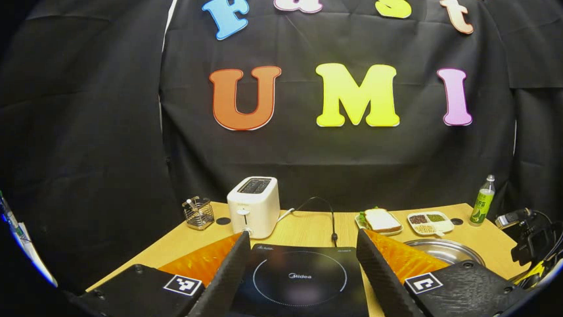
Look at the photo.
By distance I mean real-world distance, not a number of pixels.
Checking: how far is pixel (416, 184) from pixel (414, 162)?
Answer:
4.5 in.
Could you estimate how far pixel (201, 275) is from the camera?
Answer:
3.6 in.
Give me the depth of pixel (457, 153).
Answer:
26.8 in.
